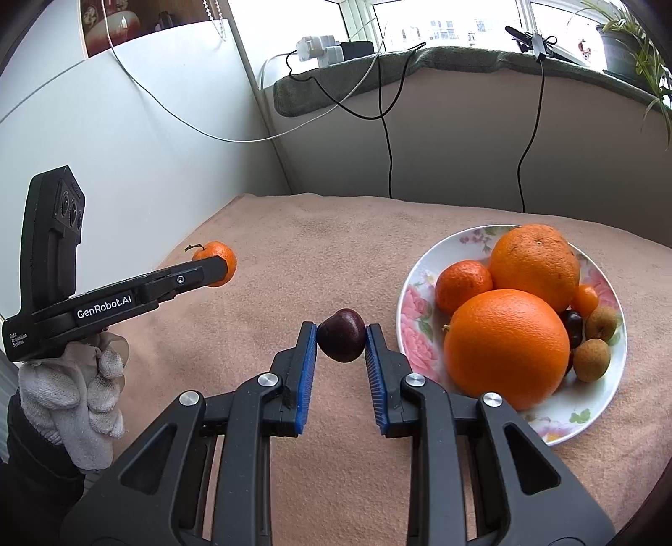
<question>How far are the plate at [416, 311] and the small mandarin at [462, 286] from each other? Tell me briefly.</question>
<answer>That's roughly 3.6 centimetres.</answer>
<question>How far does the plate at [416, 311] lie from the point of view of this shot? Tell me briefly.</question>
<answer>Approximately 16.5 centimetres.</answer>
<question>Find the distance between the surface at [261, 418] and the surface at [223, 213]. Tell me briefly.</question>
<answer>Around 43.4 centimetres, point to point.</answer>
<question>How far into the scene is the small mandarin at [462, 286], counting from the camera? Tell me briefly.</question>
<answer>Maybe 14.5 centimetres.</answer>
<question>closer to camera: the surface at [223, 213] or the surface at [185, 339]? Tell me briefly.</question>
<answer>The surface at [185, 339].</answer>
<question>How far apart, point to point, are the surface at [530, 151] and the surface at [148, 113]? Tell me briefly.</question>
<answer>Roughly 58.9 centimetres in a straight line.</answer>
